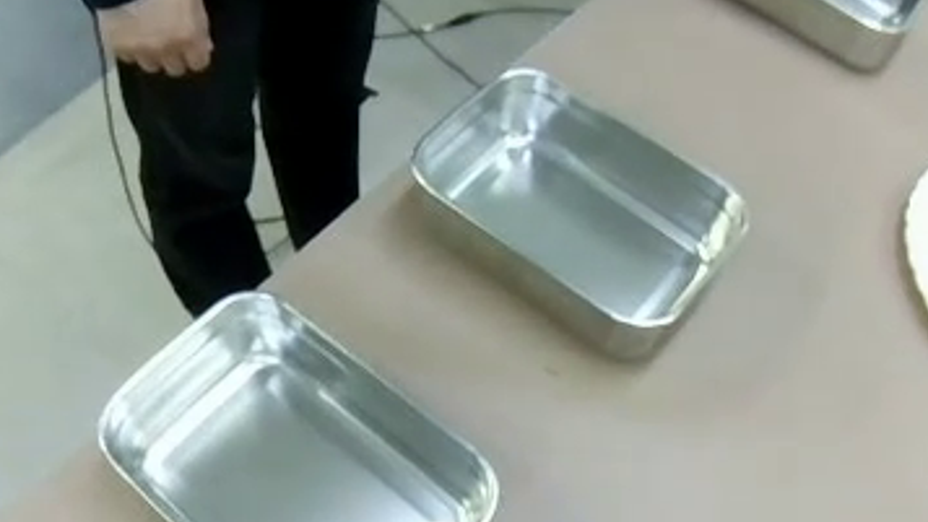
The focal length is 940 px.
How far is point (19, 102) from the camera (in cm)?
191.7
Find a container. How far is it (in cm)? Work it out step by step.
Position in the image: (580, 211)
Edges: (451, 117), (699, 292)
Span in the image = √((699 − 451)² + (292 − 117)²) = 304 px
Actual span ≈ 18.8 cm
Distance from the camera = focal length × actual span ÷ span in the image = 940 × 18.8 ÷ 304 = 58.1 cm
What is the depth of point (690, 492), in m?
0.495
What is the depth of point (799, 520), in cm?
48.2
